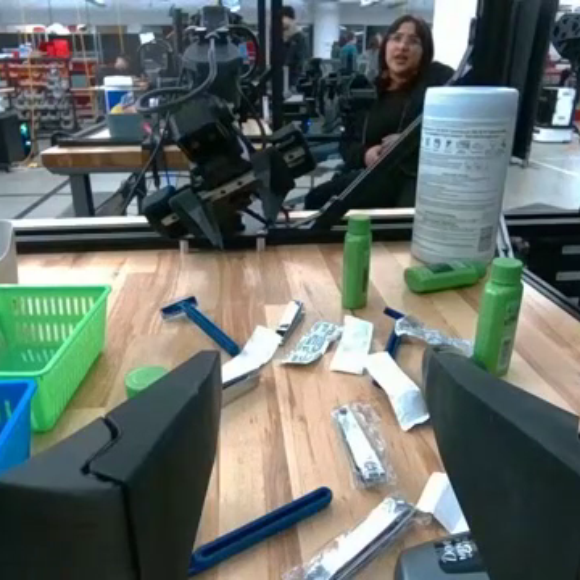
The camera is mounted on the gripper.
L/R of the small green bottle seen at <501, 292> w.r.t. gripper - right
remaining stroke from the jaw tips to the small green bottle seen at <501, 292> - 0.281 metres
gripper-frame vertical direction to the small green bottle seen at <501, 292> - down
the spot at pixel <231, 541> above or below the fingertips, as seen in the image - below
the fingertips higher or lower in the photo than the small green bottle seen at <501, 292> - lower
